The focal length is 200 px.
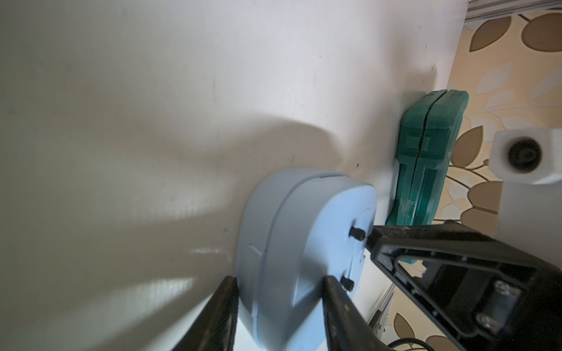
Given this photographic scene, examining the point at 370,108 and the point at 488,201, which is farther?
the point at 488,201

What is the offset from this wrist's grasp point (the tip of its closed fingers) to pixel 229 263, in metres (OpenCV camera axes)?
(-0.026, -0.008, 0.005)

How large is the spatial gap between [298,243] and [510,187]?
185 mm

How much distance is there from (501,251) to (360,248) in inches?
3.41

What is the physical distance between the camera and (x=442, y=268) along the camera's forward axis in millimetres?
140

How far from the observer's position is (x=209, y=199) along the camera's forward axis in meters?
0.083

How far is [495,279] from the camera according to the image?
5.03 inches

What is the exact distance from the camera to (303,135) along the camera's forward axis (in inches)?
4.39

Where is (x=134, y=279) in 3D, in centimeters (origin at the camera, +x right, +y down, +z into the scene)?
(-5.2, 3.4, 6.9)

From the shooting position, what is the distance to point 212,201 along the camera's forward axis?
8.4cm

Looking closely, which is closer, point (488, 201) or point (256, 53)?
point (256, 53)

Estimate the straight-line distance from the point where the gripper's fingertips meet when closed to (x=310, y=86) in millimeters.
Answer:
97

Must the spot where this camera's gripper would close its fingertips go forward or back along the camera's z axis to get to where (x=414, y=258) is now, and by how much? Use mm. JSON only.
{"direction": "forward", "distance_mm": 43}

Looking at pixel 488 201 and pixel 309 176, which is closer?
pixel 309 176

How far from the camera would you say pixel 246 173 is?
0.304 feet

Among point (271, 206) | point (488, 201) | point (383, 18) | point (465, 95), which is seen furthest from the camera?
point (488, 201)

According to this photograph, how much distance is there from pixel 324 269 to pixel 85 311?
0.288 feet

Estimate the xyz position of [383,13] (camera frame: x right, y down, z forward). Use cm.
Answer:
(7.9, -11.6, 14.9)

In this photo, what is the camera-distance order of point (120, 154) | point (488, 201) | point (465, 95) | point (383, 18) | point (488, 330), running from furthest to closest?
point (488, 201), point (465, 95), point (383, 18), point (488, 330), point (120, 154)

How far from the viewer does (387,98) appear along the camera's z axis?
207mm

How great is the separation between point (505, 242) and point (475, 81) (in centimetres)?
61.3

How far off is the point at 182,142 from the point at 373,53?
154 millimetres

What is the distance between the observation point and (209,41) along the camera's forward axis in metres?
0.064

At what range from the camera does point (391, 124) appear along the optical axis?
0.785ft

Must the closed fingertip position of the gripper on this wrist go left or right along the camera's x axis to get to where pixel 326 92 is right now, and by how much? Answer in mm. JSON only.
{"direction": "right", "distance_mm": 27}

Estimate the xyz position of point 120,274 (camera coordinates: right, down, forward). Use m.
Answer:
(-0.054, 0.031, 0.066)

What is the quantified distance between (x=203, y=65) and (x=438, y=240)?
174 millimetres
